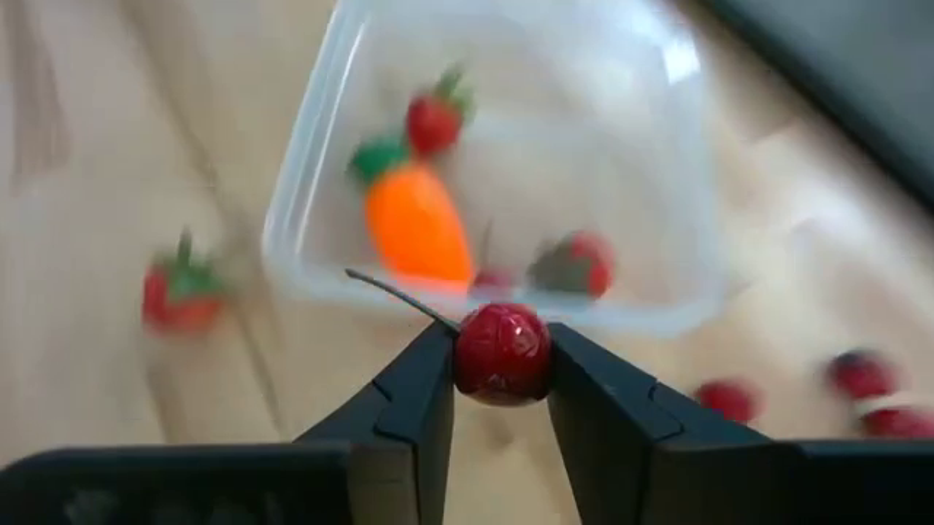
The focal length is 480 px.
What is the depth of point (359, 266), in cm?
24.6
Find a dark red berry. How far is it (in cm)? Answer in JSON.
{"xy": [504, 340], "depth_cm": 9.1}
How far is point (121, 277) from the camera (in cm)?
23.3
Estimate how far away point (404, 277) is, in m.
0.209
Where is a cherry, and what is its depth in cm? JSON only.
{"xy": [861, 372], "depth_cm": 22.1}
